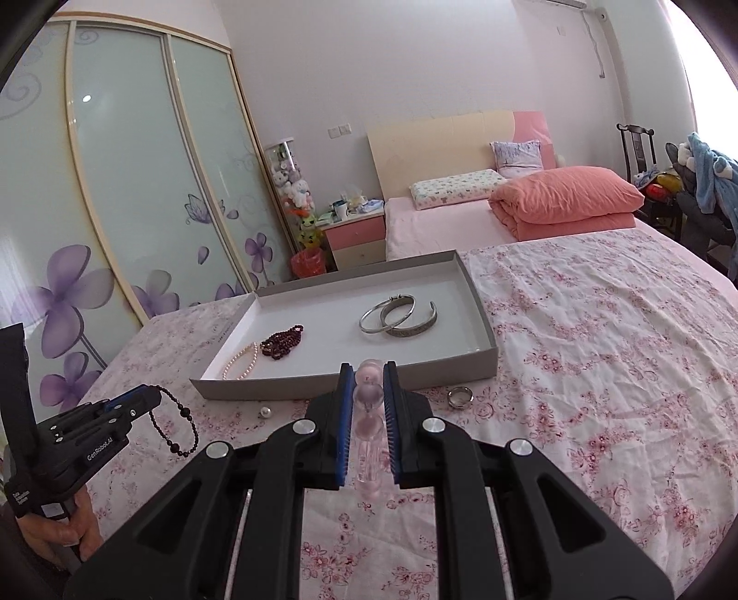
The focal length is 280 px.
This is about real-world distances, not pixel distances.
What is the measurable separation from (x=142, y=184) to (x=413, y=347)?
1.387 m

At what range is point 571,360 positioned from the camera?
20.4cm

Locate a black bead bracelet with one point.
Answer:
(178,429)

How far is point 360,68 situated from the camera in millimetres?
1646

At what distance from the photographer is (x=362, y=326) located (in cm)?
33.8

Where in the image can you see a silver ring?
(460, 397)

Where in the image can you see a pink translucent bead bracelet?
(369, 429)

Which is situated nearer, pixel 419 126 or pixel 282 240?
pixel 419 126

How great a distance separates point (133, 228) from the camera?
0.878 meters

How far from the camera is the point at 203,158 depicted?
134.3 cm

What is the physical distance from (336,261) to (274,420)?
76.28 inches

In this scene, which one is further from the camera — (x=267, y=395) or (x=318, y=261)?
(x=318, y=261)

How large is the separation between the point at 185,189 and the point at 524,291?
1.595 m

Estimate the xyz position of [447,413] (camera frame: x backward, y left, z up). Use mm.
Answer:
(-207, -62, -90)

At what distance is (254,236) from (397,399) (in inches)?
78.93

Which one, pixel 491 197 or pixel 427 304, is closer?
pixel 427 304

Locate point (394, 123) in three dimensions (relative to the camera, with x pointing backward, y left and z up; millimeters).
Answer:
(-1873, -197, 1344)

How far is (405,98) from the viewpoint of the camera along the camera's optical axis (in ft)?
5.766

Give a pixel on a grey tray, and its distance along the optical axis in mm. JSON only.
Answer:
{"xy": [295, 387], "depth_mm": 247}

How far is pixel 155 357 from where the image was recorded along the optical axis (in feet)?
1.361

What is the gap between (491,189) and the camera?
1.602 metres
